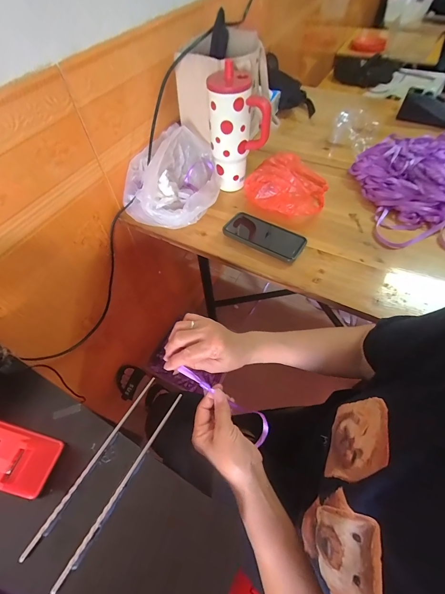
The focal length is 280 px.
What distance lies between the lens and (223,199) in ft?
2.254

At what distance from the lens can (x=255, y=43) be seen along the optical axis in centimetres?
64.6

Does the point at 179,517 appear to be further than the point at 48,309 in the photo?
No

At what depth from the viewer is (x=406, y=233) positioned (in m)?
0.565

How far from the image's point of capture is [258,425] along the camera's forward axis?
0.499 meters

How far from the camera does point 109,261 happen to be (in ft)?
2.220

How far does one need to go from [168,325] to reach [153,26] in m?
0.834

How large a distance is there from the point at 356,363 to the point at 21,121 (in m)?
0.641

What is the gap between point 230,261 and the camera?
55.1 cm

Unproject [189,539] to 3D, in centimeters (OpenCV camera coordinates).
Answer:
(-4.7, 35.1, 40.0)

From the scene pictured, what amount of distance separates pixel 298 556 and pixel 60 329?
0.592 metres

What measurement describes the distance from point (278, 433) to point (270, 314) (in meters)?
0.823

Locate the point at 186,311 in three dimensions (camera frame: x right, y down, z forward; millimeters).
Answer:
(-142, 55, 1079)

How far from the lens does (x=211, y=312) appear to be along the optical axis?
1.177 meters

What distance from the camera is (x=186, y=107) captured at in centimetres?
64.9

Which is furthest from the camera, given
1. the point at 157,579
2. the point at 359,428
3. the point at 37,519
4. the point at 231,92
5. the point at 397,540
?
the point at 231,92

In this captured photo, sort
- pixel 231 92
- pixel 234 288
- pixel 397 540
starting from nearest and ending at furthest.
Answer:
pixel 397 540
pixel 231 92
pixel 234 288

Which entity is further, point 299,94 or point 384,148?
point 299,94

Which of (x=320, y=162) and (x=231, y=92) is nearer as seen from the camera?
(x=231, y=92)

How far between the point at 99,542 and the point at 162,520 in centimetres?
8.8

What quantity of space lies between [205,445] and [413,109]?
39.49 inches

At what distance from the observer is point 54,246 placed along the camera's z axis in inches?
21.39

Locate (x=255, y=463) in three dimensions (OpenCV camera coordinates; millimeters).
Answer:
(42, 210, 349)
